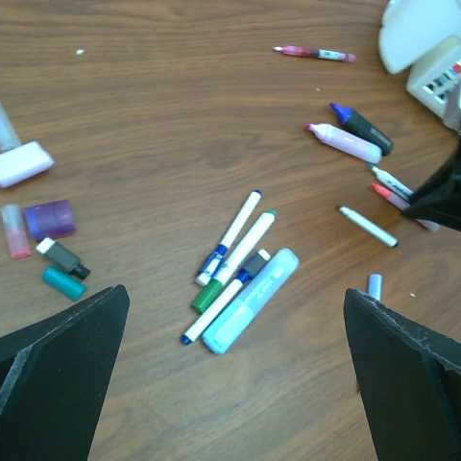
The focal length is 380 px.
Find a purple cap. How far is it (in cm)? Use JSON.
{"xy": [49, 220], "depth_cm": 27.8}
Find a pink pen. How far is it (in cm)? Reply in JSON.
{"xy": [330, 134], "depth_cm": 42.8}
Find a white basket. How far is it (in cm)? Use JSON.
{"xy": [446, 38], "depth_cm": 44.0}
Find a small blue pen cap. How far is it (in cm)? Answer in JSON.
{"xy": [55, 278], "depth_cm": 27.3}
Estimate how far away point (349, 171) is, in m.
0.442
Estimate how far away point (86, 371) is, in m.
0.111
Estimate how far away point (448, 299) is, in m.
0.452
